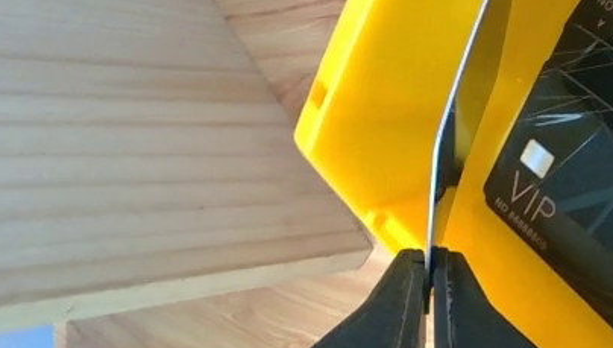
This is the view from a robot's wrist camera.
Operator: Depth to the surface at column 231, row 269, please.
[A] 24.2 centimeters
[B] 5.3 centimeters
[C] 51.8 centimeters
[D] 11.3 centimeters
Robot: A
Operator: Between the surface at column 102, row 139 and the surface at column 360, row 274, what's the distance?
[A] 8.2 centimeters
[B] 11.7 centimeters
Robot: B
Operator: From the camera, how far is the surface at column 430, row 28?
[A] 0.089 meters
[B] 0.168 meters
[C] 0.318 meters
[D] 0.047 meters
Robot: B
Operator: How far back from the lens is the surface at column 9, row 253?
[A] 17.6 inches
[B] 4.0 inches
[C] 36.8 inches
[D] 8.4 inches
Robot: D
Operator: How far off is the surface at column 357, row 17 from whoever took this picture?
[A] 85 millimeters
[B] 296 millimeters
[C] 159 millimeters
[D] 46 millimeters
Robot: C
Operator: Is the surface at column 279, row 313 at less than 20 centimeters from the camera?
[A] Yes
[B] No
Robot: B
